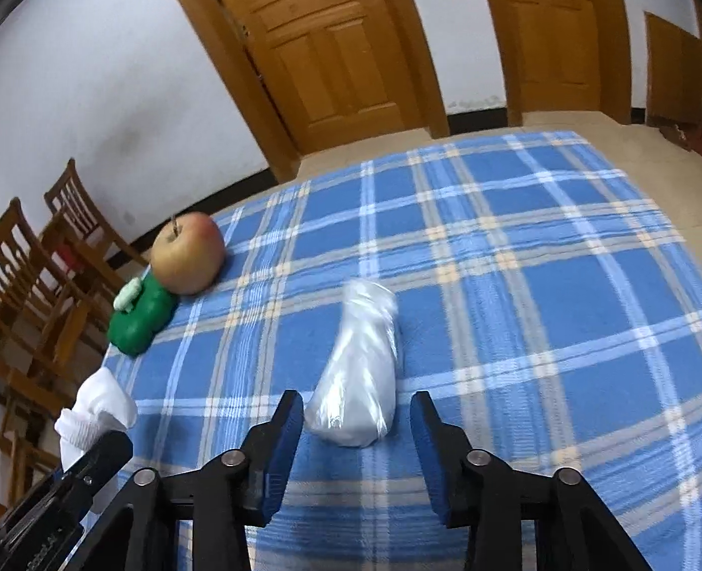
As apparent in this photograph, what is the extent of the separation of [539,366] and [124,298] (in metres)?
0.322

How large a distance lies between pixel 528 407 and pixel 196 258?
244mm

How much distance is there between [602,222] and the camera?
0.525ft

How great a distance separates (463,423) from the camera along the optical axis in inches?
4.66

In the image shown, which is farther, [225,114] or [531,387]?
[225,114]

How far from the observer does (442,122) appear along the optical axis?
1434mm

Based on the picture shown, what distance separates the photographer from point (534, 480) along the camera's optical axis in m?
0.061

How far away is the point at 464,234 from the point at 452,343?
81 millimetres

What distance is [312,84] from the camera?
1502mm

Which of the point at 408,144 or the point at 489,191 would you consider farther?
the point at 408,144

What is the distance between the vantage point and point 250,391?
6.57 inches

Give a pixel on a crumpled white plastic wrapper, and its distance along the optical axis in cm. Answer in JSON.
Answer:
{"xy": [359, 372], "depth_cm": 12.4}

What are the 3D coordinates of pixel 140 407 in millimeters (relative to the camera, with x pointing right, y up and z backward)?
(-169, -91, -191)

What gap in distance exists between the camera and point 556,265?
0.153m

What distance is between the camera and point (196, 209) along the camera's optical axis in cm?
178.1

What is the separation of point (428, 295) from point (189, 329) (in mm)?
186

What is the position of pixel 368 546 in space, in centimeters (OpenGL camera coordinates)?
(0.6, -10.6, -9.4)

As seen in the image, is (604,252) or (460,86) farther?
(460,86)
